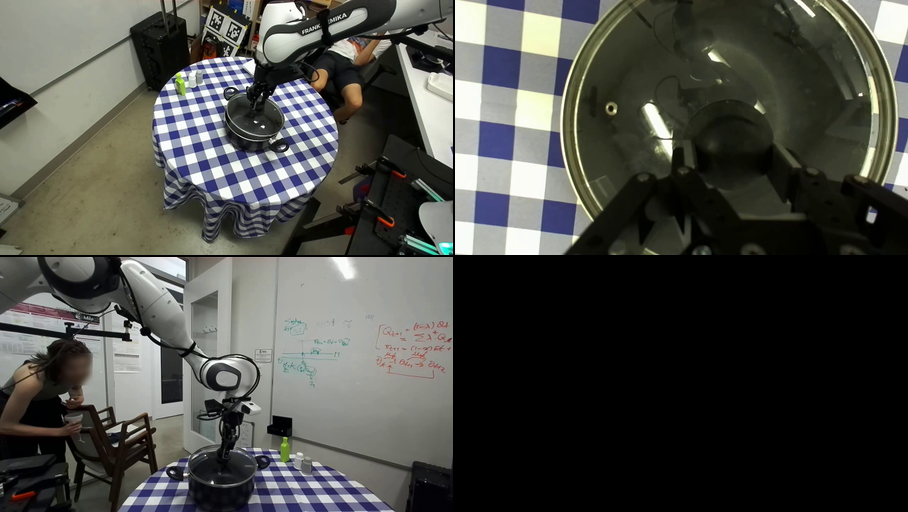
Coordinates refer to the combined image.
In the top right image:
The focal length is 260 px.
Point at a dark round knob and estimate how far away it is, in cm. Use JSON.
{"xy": [732, 128], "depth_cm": 15.4}
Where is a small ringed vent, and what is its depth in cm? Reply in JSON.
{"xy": [610, 108], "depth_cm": 21.2}
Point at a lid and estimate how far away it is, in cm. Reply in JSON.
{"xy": [653, 78], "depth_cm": 20.8}
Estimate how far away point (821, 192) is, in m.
0.103
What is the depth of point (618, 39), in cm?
20.2
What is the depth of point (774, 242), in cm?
8.4
